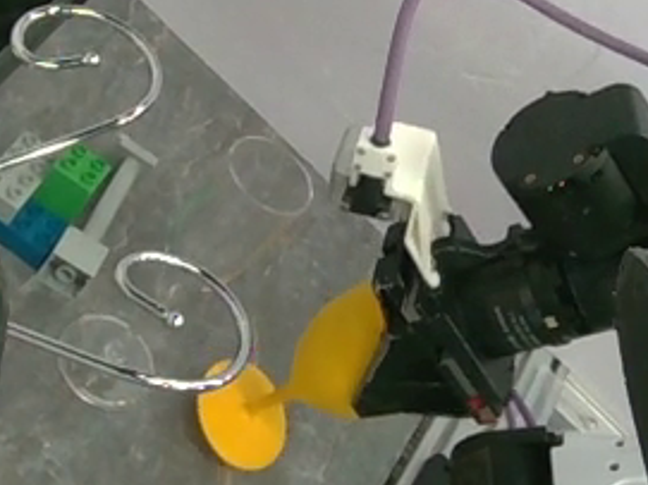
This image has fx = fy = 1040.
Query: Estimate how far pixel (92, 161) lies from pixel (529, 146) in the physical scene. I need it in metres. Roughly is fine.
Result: 0.36m.
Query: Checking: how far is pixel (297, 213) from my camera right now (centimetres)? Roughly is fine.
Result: 89cm.
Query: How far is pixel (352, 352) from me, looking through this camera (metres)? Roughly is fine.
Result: 0.59m.
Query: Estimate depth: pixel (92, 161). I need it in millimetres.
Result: 703mm.
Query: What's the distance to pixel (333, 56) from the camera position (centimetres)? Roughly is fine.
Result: 93cm.
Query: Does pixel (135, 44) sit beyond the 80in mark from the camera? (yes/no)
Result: No.
